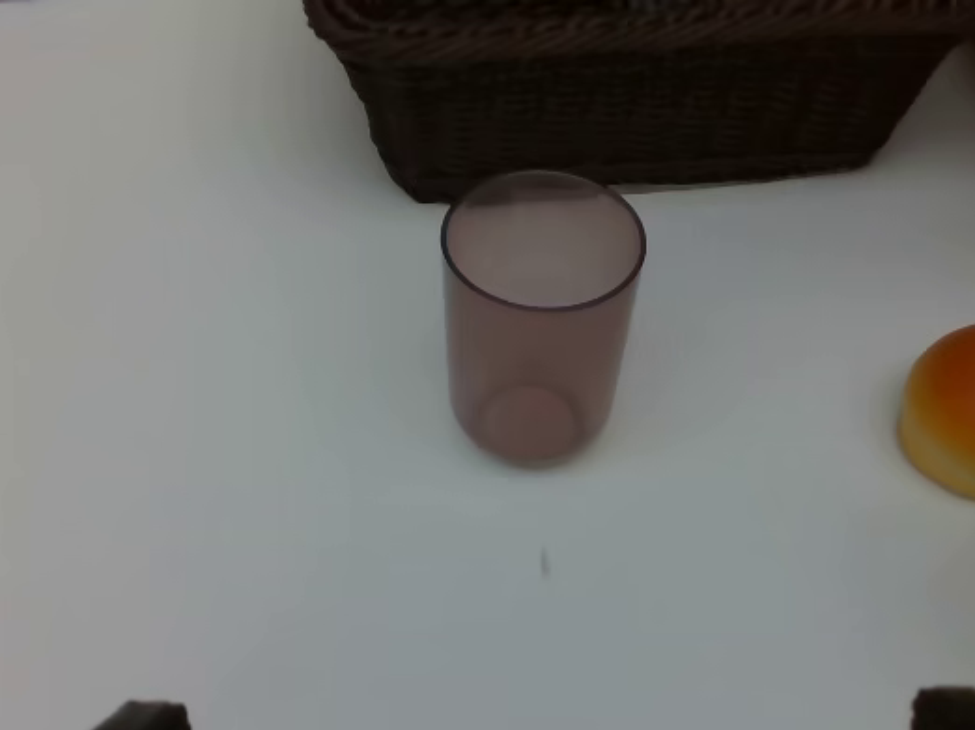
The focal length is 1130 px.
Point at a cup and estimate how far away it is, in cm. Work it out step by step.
Location: (542, 247)
Edge pixels: (543, 172), (543, 463)
Span in pixels = 463 - 172 = 291 px
Actual span ≈ 10.6 cm
Depth = focal length * actual span / span in pixels = 1130 * 10.6 / 291 = 41.2 cm
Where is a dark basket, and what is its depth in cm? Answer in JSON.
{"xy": [613, 92], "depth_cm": 47.5}
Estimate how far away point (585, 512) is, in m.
0.424
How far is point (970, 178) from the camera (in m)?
0.552
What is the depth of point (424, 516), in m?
0.420
